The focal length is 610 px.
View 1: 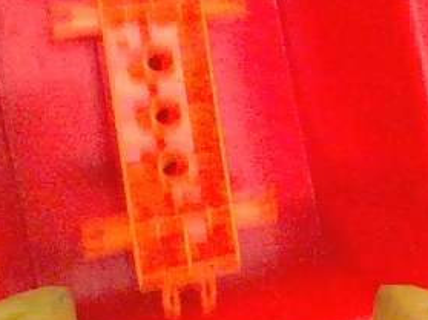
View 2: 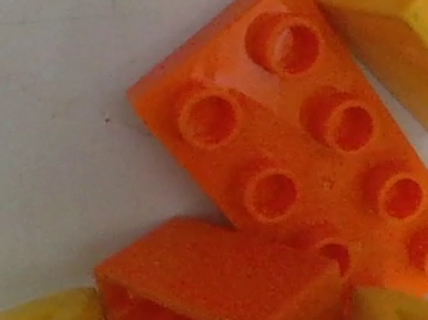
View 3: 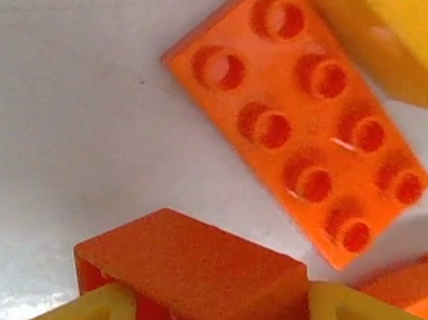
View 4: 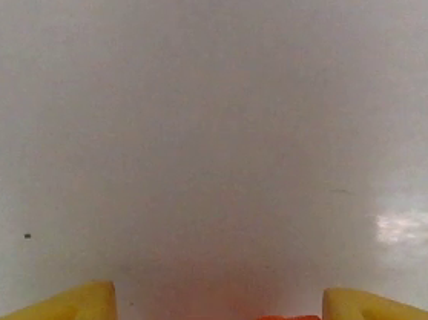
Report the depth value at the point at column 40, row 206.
4.0 inches.
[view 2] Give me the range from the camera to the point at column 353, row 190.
About 3.9 inches from the camera.
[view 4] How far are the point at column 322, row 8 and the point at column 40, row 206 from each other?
I get 2.2 inches.
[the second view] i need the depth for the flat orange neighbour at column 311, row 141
Around 3.8 inches.
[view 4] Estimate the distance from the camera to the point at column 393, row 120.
About 3.9 inches from the camera.
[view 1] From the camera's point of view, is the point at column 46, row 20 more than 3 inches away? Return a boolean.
true
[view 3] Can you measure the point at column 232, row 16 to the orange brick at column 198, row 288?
Roughly 2.3 inches.
